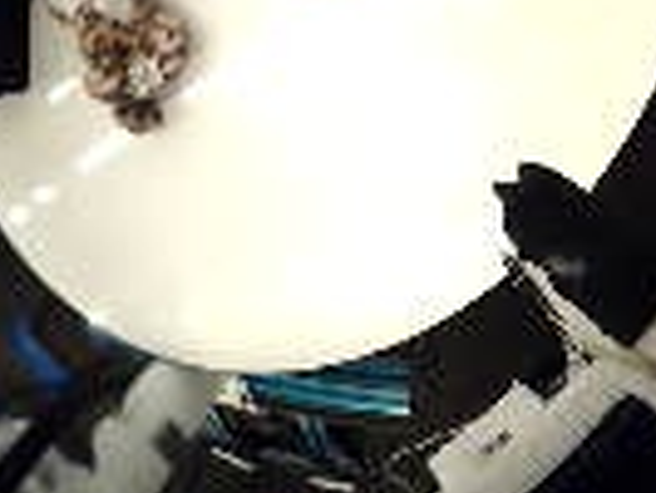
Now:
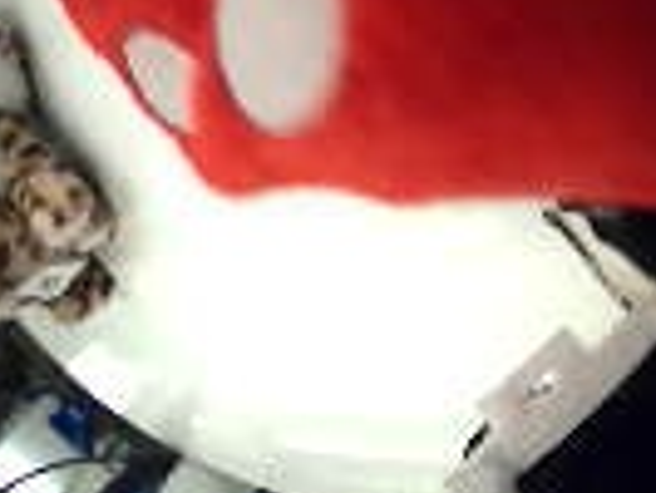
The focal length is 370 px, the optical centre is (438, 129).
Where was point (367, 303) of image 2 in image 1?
[323, 75]
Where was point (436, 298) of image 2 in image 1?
[354, 65]
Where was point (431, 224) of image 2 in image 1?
[352, 25]
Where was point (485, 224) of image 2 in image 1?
[373, 22]
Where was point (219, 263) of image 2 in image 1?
[250, 69]
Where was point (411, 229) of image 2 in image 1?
[345, 28]
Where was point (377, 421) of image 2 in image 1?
[320, 188]
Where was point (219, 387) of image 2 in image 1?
[216, 196]
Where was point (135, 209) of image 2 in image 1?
[205, 47]
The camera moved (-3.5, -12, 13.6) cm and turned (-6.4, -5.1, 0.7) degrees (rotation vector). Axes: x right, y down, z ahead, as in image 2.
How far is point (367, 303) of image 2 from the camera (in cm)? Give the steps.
Same point in image 1: (323, 75)
Lens distortion: too large to triangulate
Estimated depth: about 11.0 cm
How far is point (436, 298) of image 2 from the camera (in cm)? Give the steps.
Same point in image 1: (354, 65)
Lens distortion: too large to triangulate
Estimated depth: about 10.4 cm
